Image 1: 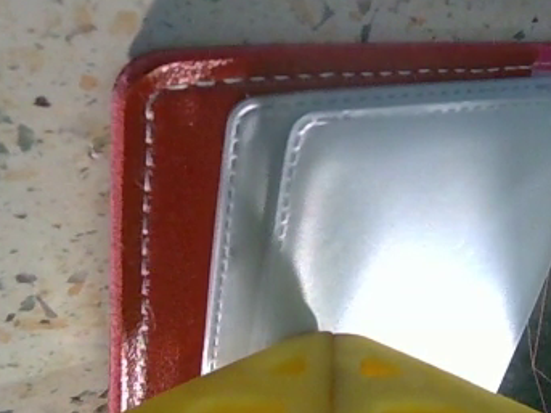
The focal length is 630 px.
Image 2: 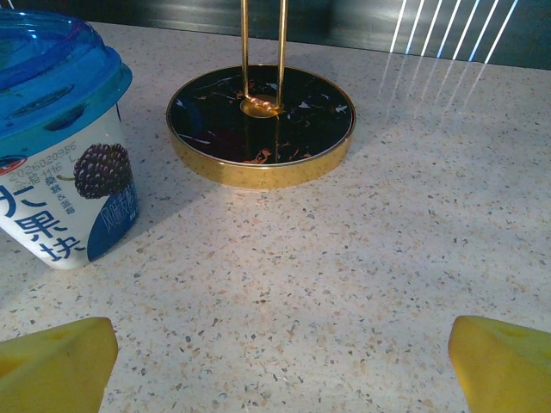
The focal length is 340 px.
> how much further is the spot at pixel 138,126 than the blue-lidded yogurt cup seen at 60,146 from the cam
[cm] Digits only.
14.8
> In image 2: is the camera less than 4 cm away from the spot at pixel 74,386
no
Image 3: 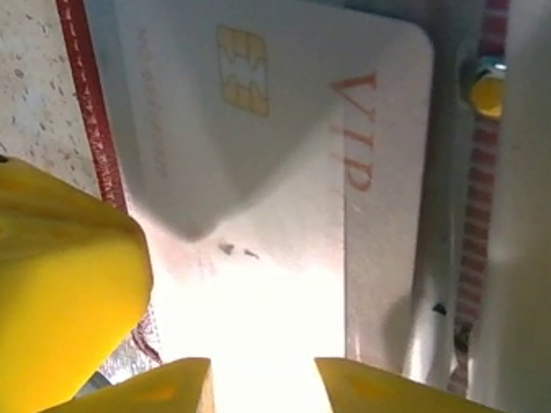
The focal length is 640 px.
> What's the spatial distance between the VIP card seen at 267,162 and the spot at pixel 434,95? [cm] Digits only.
2.8
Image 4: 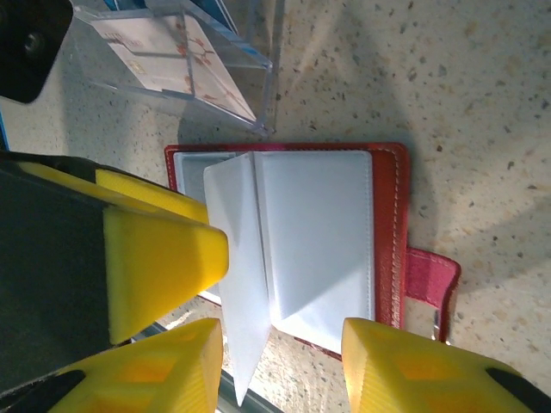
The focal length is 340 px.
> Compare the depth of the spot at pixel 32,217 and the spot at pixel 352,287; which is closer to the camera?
spot at pixel 32,217
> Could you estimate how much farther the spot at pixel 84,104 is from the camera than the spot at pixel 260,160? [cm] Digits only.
14.3
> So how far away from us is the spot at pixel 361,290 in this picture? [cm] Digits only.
14.1
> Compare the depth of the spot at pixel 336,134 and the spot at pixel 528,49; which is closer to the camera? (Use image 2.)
spot at pixel 336,134
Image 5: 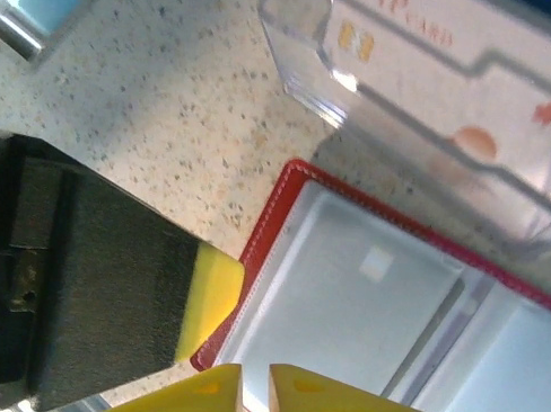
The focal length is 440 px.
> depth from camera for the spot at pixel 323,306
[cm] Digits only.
16.3
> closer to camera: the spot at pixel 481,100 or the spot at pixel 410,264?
spot at pixel 481,100
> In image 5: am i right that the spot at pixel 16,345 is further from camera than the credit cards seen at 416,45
no
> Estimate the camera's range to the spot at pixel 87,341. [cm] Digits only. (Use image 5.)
10.3
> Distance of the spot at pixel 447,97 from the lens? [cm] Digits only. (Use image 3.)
6.7
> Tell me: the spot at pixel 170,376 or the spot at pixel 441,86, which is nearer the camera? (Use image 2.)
spot at pixel 170,376
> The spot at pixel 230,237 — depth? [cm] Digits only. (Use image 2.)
21.1
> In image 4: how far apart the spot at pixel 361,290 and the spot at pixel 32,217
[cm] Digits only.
11.7
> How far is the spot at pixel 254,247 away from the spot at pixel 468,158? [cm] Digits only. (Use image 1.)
3.1
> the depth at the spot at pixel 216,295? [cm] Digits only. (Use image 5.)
12.6
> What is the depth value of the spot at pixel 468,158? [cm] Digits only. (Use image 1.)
8.3
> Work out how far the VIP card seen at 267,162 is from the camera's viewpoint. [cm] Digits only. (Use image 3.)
8.8
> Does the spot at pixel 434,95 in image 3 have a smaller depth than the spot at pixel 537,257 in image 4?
yes
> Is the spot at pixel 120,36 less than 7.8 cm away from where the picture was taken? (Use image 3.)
no
